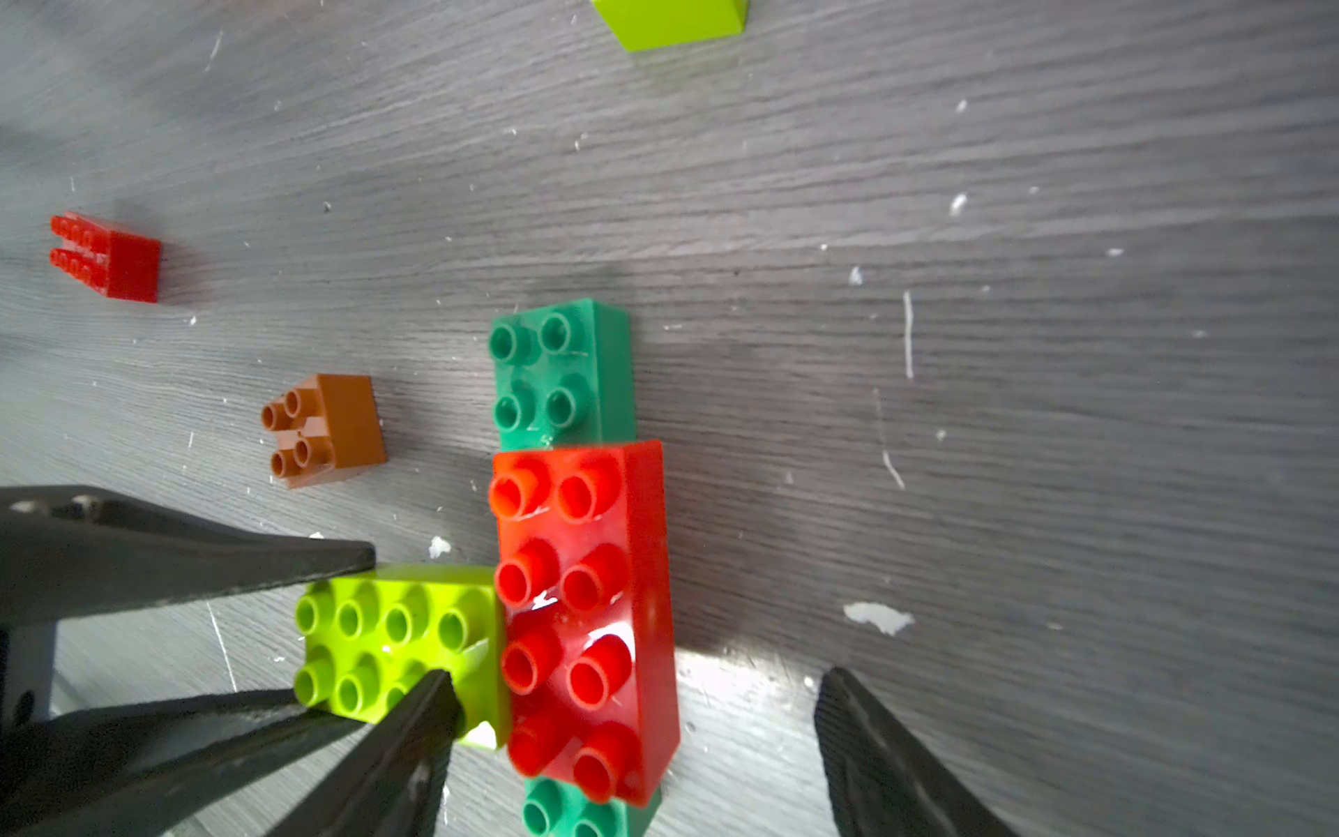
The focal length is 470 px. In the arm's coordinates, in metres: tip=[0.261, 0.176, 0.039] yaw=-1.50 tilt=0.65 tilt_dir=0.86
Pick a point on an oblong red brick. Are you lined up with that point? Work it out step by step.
Oblong red brick: at (586, 602)
Where the gripper would land if it went straight down: (648, 689)
Error right in the picture ≈ -0.009 m
Error up in the picture ≈ 0.019 m
Picture right, in the arm's axes = (cos(yaw), sin(yaw)) = (cos(-1.50), sin(-1.50)) = (0.071, -0.997)
Picture up, in the arm's axes = (-sin(yaw), cos(yaw)) = (0.997, 0.071)
Move = error right * picture right + error up * picture up = -0.009 * (0.071, -0.997) + 0.019 * (0.997, 0.071) = (0.018, 0.010) m
Goal = tip + move = (0.261, 0.176) + (0.018, 0.010) = (0.279, 0.186) m
Length of the move = sqrt(0.018^2 + 0.010^2) = 0.021 m
Lined up (within 0.02 m)? 0.021 >= 0.02, so no
